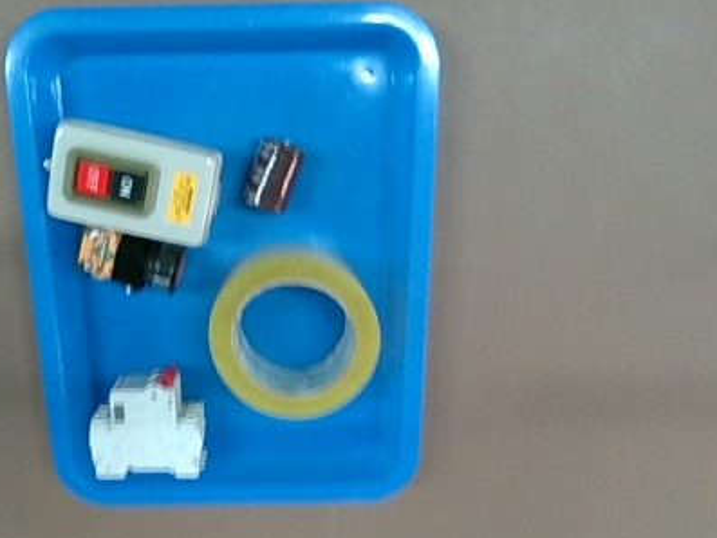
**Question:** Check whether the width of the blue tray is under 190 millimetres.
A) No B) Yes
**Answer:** A

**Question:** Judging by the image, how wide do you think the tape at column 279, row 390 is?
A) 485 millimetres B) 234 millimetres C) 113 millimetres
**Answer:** C

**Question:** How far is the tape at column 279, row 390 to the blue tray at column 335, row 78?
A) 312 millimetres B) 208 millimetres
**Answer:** B

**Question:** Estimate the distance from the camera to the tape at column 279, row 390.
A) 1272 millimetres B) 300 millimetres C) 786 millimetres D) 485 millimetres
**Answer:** D

